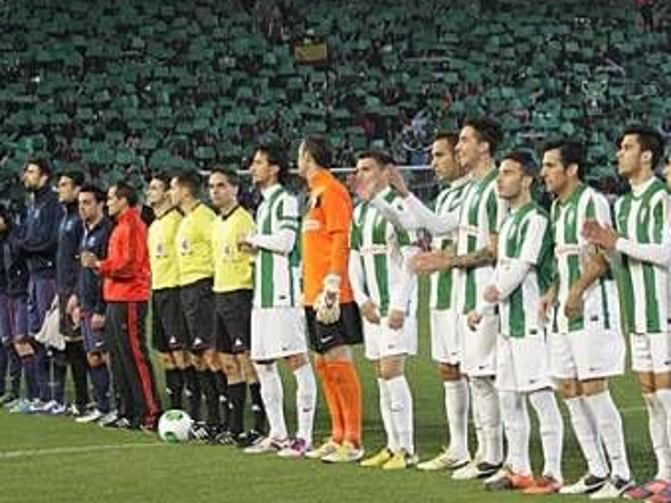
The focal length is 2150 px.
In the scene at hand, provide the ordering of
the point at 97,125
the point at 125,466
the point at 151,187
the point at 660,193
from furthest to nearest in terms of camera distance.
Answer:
the point at 97,125 → the point at 151,187 → the point at 125,466 → the point at 660,193

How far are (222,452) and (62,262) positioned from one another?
4.04 m

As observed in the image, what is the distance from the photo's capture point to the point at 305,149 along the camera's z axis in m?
16.9

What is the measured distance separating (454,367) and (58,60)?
113ft

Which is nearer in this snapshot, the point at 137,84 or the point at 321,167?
the point at 321,167

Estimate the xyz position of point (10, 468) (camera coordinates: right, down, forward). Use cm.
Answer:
(-250, 167, 1662)

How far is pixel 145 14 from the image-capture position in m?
51.8

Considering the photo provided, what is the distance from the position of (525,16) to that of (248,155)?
12264 millimetres

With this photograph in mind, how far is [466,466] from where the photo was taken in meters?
15.7

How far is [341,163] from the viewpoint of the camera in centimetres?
4732

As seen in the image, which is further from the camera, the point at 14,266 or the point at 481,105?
the point at 481,105

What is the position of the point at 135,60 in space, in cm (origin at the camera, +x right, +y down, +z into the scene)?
(-469, -448, 5036)

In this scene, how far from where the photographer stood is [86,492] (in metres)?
15.0

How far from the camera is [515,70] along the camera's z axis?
54113mm

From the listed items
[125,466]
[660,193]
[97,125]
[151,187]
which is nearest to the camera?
[660,193]

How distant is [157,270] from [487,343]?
4.81 metres

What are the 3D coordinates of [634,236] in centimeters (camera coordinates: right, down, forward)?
(195, -10, 1402)

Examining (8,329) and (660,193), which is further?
(8,329)

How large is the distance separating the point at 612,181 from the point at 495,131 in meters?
28.9

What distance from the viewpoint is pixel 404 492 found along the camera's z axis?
48.1 feet

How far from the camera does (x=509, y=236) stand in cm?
1478

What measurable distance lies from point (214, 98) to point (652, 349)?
3659 cm

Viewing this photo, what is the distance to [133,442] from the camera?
18484 millimetres
